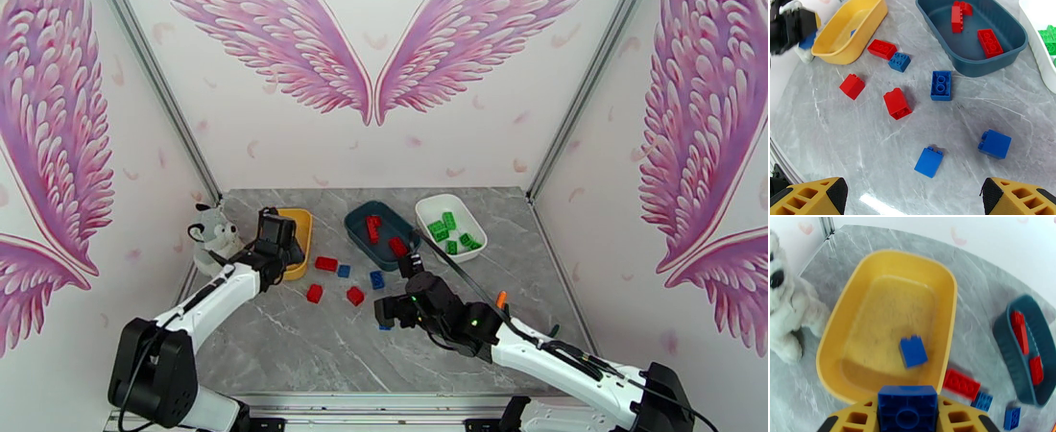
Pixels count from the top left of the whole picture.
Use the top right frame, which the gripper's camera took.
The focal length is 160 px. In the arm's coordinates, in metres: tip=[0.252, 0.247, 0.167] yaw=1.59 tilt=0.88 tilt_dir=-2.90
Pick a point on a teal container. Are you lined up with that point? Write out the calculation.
Teal container: pixel (970, 64)
Going straight down, the gripper lands at: (941, 176)
Gap right in the picture ≈ 0.059 m
Gap up in the picture ≈ 0.151 m
Picture right, in the arm's axes = (cos(yaw), sin(yaw)) = (cos(1.59), sin(1.59)) = (-0.019, 1.000)
Picture up, in the arm's axes = (-sin(yaw), cos(yaw)) = (-1.000, -0.019)
Move = gap right * picture right + gap up * picture up = 0.059 * (-0.019, 1.000) + 0.151 * (-1.000, -0.019) = (-0.152, 0.056) m
Target = tip + move = (0.252, 0.247) + (-0.152, 0.056) = (0.100, 0.303) m
Length of the move = sqrt((-0.152)^2 + 0.056^2) = 0.162 m
Lined up (within 0.02 m)? 0.162 >= 0.02, so no
